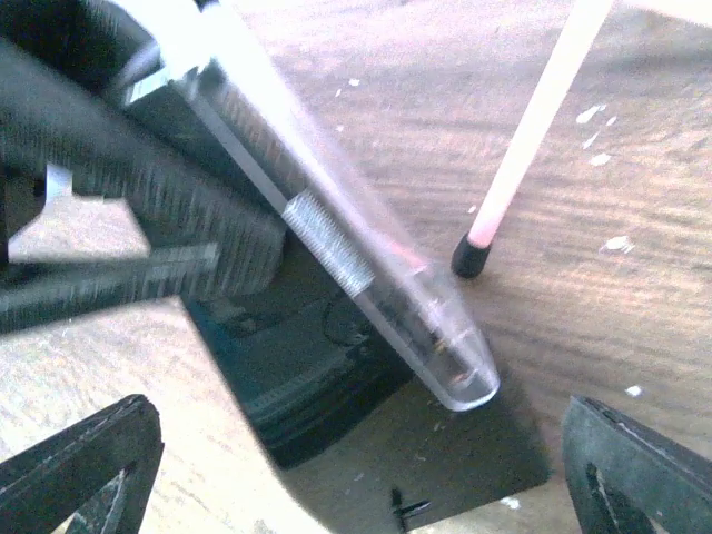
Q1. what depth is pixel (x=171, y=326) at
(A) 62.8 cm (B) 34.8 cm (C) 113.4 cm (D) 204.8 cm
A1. B

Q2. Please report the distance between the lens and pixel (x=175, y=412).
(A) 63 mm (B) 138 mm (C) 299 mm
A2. C

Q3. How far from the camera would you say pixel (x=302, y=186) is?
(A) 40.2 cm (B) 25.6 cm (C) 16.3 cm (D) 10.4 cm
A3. D

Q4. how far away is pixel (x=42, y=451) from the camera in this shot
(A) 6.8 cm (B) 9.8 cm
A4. A

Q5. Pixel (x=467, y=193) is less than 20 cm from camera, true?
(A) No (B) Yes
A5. A

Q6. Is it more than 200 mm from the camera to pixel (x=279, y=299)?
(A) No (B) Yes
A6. A

